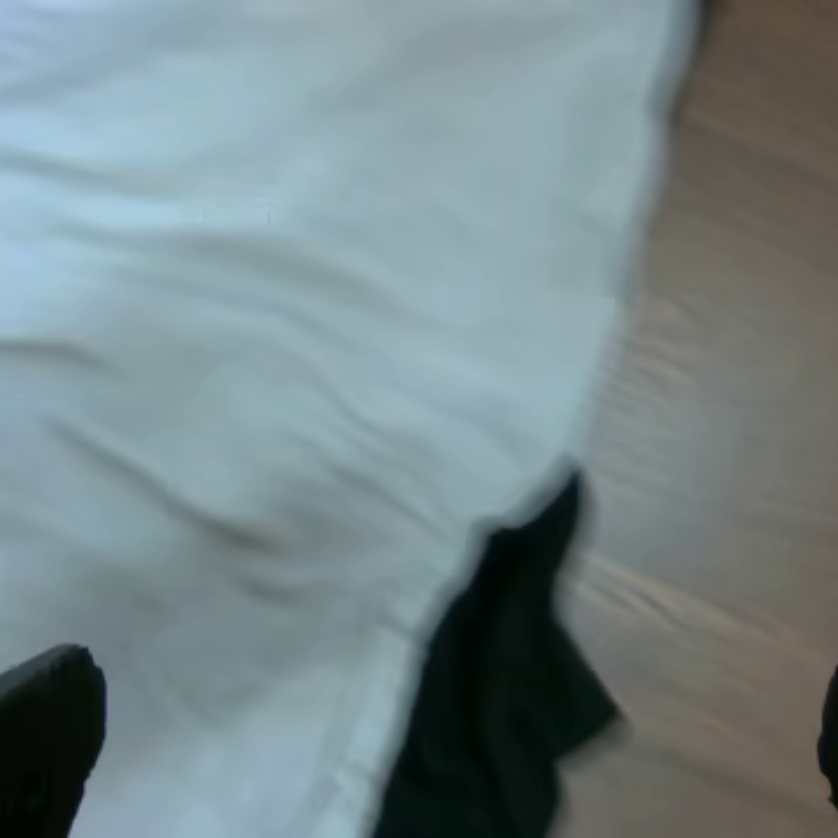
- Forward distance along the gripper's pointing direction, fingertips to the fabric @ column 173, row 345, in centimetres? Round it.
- 18 cm
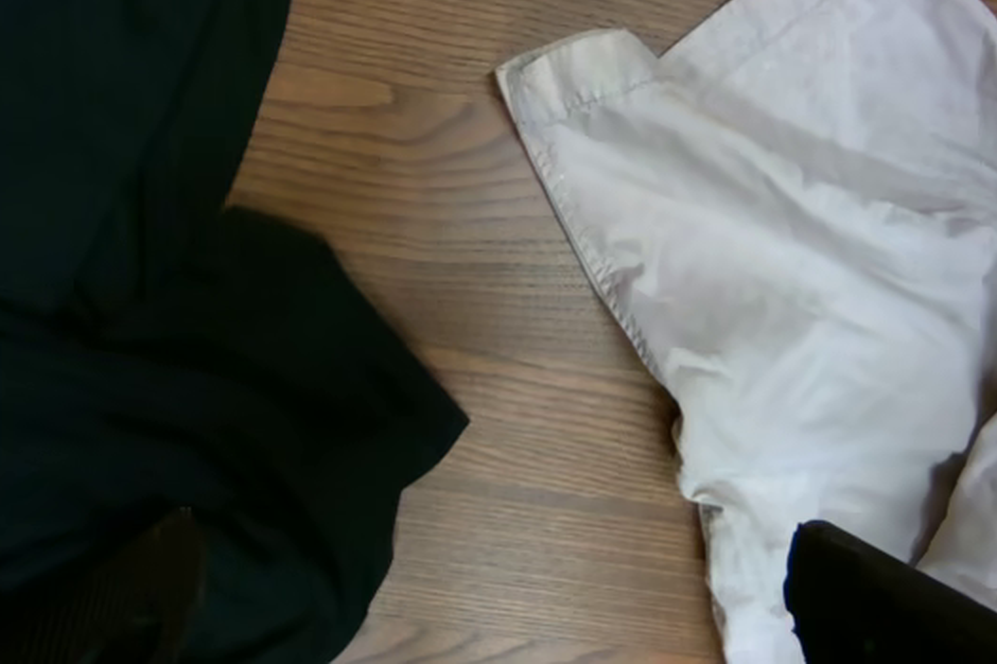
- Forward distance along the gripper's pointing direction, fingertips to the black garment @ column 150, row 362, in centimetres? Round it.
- 17 cm
